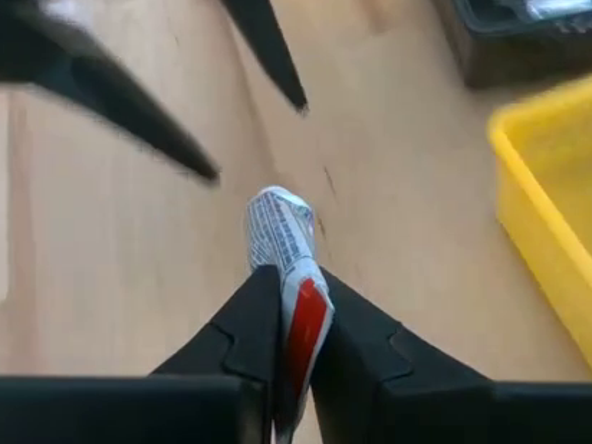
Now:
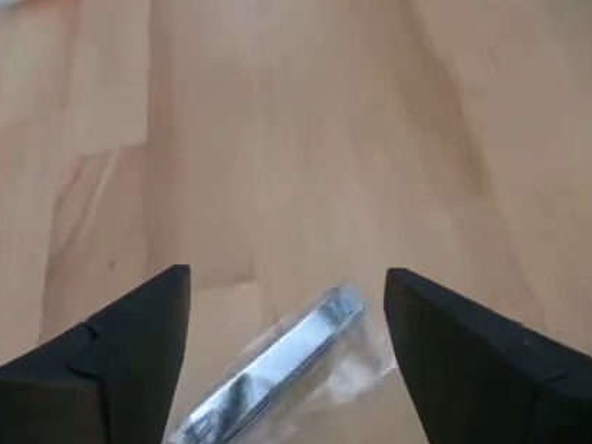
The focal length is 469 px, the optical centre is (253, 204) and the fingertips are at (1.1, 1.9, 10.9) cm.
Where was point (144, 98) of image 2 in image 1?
[4, 247]
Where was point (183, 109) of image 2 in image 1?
[43, 260]
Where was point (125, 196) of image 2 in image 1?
out of view
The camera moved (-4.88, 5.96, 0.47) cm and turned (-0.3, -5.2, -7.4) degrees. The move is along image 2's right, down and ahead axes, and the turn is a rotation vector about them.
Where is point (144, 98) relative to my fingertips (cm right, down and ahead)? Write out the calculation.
Same point in image 1: (4, 247)
Lens distortion: small
Without the rotation = (4, 247) rotated by (0.3, 5.2, 7.4) degrees = (53, 214)
Disparity in y = 214 - 98 = 116 px
Pixels from centre = 214 - 204 = 10 px
Depth = (focal length * move down - pixels from centre * move ahead) / disparity = (469 * 5.96 - 10 * 0.47) / 116 = (2795.24 - 4.7) / 116 = 2790.54 / 116 = 24.1 cm
Right of the camera = (x - centre x) * depth / focal length = (144 - 253) * 24.1 / 469 = -5.6 cm
Down from the camera = (y - centre y) * depth / focal length = (98 - 204) * 24.1 / 469 = -5.4 cm
Offset = (right, down, depth) - fingertips = (-5.6, -5.4, 24.1) - (1.1, 1.9, 10.9) = (-6.7, -7.3, 13.2) cm
If I closed now, would that point be between the fingertips? no
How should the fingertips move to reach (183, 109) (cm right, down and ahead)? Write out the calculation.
Same point in image 1: (43, 260)
Lens distortion: small
Without the rotation = (43, 260) rotated by (0.3, 5.2, 7.4) degrees = (87, 232)
Disparity in y = 232 - 109 = 123 px
Pixels from centre = 232 - 204 = 28 px
Depth = (focal length * move down - pixels from centre * move ahead) / disparity = (469 * 5.96 - 28 * 0.47) / 123 = (2795.24 - 13.16) / 123 = 2782.08 / 123 = 22.6 cm
Right of the camera = (x - centre x) * depth / focal length = (183 - 253) * 22.6 / 469 = -3.4 cm
Down from the camera = (y - centre y) * depth / focal length = (109 - 204) * 22.6 / 469 = -4.6 cm
Offset = (right, down, depth) - fingertips = (-3.4, -4.6, 22.6) - (1.1, 1.9, 10.9) = (-4.5, -6.5, 11.7) cm
If I closed now, would that point be between the fingertips? no
